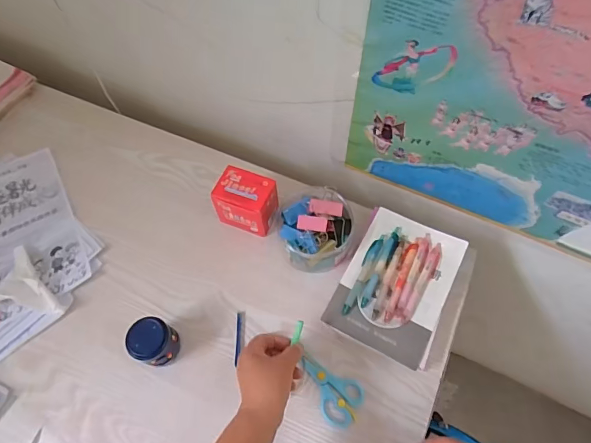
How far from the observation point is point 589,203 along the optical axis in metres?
0.556

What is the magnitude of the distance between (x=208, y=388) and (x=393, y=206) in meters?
0.444

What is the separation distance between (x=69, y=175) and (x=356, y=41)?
1.816 ft

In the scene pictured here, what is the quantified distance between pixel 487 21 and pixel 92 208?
25.26 inches

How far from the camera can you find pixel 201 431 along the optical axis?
553mm

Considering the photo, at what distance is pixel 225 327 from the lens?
60.8cm

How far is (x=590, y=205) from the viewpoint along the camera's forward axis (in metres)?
0.558

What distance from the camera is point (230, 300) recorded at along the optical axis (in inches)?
24.73

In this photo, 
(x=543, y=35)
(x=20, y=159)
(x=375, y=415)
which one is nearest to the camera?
(x=543, y=35)

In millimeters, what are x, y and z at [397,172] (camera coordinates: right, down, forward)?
(170, -81, 683)

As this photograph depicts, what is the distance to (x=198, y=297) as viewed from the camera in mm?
630

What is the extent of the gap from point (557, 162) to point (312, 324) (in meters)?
0.394

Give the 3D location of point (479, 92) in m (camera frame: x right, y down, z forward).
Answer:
(0.219, -0.154, 0.489)

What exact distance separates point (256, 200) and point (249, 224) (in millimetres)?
57

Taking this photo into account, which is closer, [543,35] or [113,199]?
[543,35]

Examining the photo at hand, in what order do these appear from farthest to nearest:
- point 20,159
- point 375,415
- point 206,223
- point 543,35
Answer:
point 20,159 > point 206,223 > point 375,415 > point 543,35

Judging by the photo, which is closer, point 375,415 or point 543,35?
point 543,35

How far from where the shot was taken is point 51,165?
2.471ft

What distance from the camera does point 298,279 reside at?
638mm

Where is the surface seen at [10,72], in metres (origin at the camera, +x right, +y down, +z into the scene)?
(-0.579, -0.302, 0.833)

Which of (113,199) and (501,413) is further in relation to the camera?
(501,413)

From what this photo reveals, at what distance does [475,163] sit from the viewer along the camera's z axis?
589mm

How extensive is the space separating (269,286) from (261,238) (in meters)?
0.083
